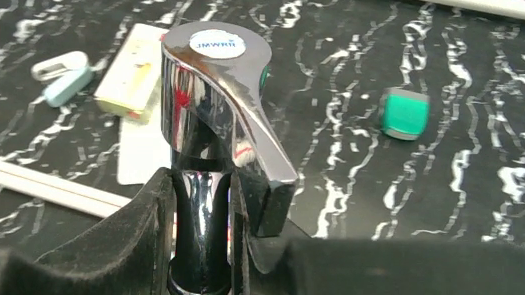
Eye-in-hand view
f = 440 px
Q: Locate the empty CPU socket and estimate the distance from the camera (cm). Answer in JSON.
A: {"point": null, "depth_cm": null}
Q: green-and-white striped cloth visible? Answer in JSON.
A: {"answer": false}
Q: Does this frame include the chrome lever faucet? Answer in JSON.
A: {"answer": true}
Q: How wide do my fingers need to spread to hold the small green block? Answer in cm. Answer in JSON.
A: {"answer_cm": 4.6}
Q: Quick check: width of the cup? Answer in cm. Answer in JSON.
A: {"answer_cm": null}
